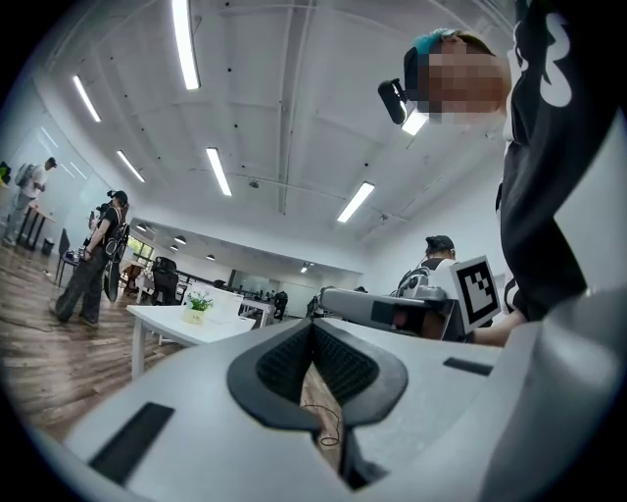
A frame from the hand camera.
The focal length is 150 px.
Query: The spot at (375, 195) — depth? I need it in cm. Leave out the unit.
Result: 295
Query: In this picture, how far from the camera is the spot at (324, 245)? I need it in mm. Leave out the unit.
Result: 4252
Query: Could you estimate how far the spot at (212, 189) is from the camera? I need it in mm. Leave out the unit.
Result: 3837
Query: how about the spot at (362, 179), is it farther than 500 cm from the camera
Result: Nope.
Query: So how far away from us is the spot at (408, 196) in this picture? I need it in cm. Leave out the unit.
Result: 269
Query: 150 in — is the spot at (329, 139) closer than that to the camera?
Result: Yep.
